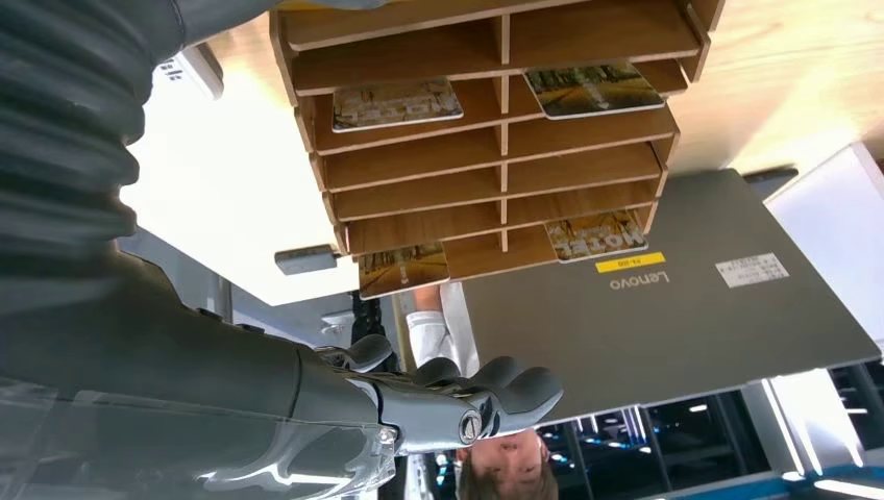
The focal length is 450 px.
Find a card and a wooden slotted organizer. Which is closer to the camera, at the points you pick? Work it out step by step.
Card: at (391, 104), depth ≈ 18.6 cm
Wooden slotted organizer: at (462, 182), depth ≈ 25.8 cm
Compare the depths: 18.6 < 25.8
Answer: card
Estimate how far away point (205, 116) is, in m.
0.30
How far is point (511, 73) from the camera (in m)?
0.20
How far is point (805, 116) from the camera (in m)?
0.45
